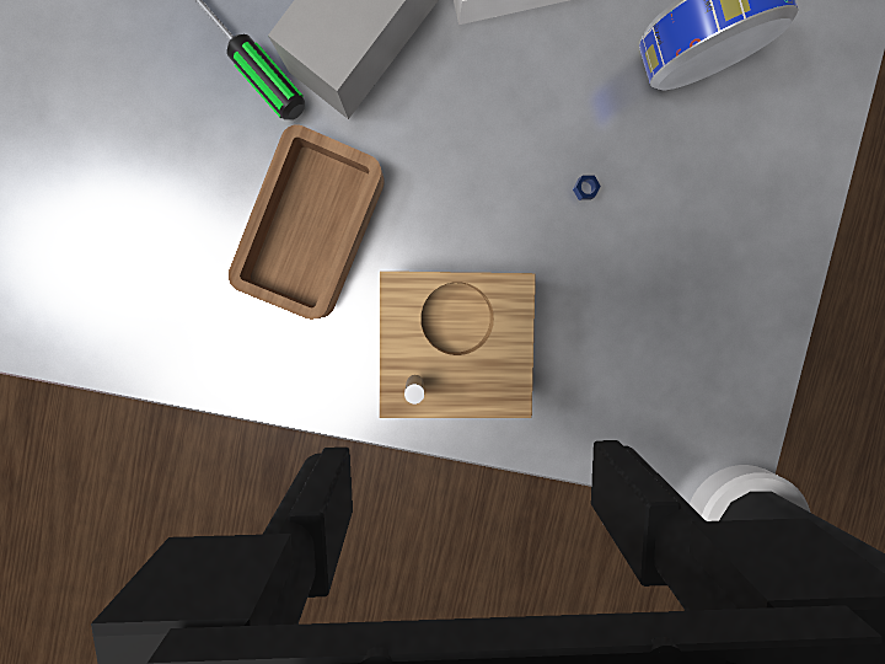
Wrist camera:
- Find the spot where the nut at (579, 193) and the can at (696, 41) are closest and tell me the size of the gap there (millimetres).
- approx. 68 mm
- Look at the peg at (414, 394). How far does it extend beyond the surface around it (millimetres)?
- approx. 33 mm
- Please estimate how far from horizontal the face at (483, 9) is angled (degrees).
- approx. 90 deg
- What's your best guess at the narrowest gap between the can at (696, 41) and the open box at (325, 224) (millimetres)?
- approx. 192 mm
